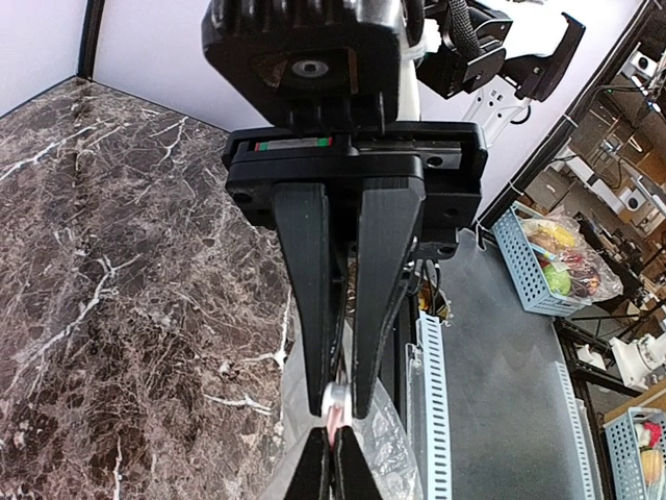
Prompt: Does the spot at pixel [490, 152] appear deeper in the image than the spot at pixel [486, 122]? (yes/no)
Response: yes

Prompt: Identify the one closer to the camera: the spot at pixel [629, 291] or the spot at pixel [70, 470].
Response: spot at pixel [70, 470]

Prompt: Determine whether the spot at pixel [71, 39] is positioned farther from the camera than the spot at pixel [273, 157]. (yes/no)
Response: yes

